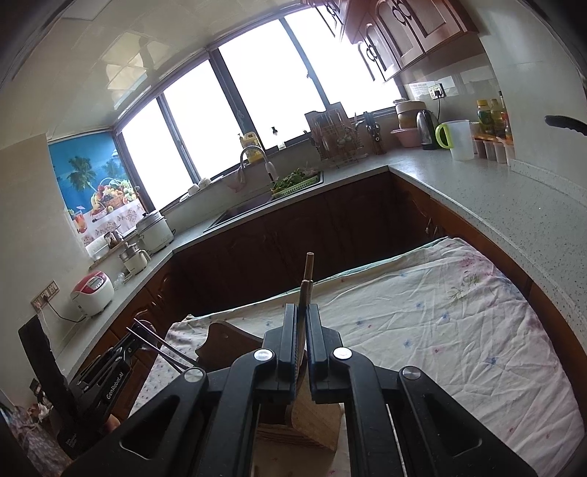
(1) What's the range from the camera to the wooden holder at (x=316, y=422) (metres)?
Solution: Depth: 0.165 meters.
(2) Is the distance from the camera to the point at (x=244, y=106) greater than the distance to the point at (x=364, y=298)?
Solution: yes
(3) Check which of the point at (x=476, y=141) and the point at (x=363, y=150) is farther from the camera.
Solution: Looks like the point at (x=363, y=150).
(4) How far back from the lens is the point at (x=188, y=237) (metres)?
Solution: Maybe 1.451 meters.
